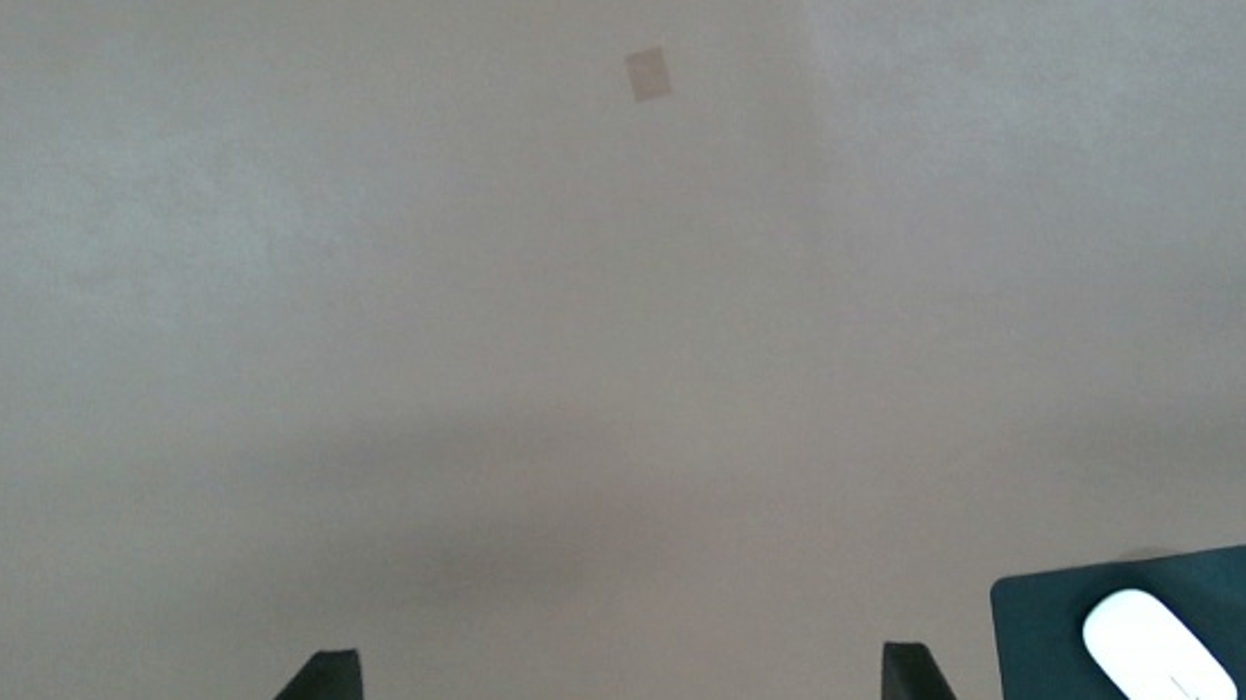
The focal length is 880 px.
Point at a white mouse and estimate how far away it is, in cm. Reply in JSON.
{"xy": [1158, 667], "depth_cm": 55.1}
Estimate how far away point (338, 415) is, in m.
0.576
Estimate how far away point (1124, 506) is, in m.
0.563
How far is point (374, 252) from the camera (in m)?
0.564
